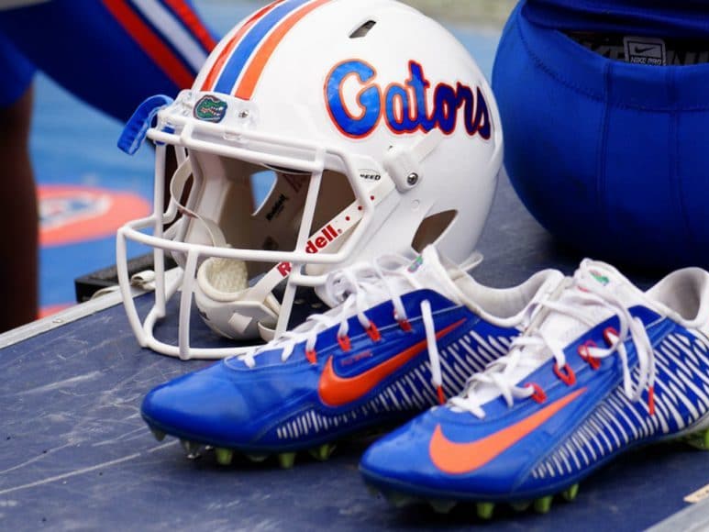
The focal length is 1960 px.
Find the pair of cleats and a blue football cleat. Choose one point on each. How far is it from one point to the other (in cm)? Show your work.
Pair of cleats: at (470, 383), depth ~ 117.6 cm
Blue football cleat: at (348, 363), depth ~ 123.1 cm
Difference across the image ~ 7.8 cm
Depth difference = 123.1 - 117.6 = 5.5 cm
Total distance = sqrt(difference across the image**2 + depth difference**2) = sqrt(7.8**2 + 5.5**2) = 9.5 cm
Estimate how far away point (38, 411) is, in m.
1.363
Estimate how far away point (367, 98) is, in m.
1.409
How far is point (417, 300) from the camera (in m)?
1.231
